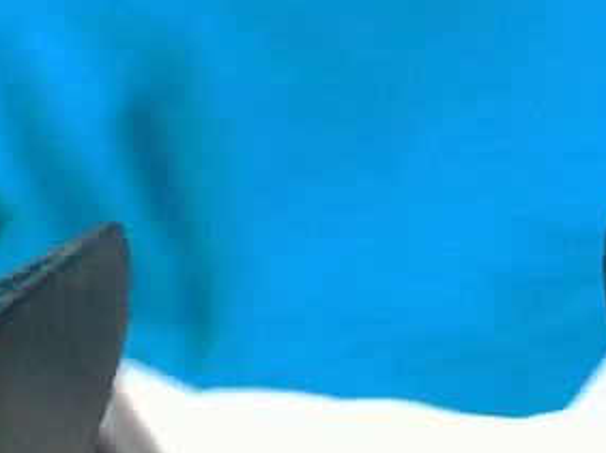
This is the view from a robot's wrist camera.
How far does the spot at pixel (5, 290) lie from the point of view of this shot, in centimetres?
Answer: Depth: 11.2 centimetres.
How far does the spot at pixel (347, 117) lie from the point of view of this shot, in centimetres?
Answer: Depth: 30.8 centimetres.
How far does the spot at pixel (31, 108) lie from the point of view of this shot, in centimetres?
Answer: Depth: 30.7 centimetres.
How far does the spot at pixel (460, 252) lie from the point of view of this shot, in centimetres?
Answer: Depth: 33.1 centimetres.
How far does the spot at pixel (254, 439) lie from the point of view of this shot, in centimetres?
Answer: Depth: 37.1 centimetres.
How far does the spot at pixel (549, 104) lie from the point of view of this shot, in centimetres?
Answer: Depth: 30.4 centimetres.
